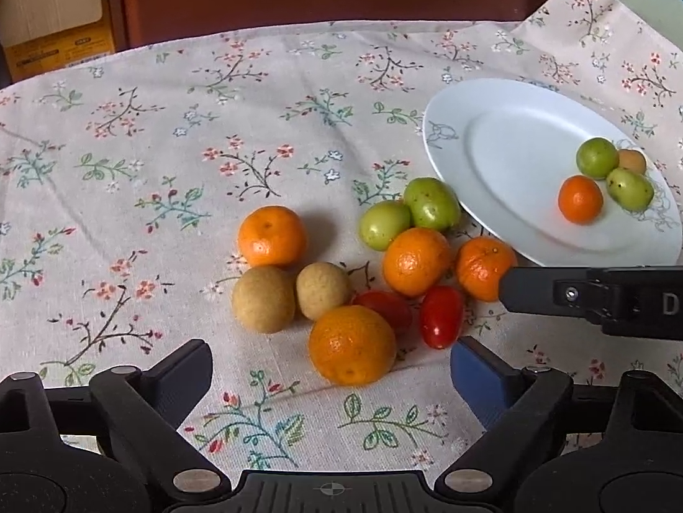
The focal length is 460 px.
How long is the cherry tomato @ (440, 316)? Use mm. Approx. 30 mm.
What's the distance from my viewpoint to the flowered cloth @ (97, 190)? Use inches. Approx. 10 in.
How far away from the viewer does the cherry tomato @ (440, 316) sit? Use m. Approx. 0.20 m.
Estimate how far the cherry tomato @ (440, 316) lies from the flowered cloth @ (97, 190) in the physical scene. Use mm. Approx. 198 mm.
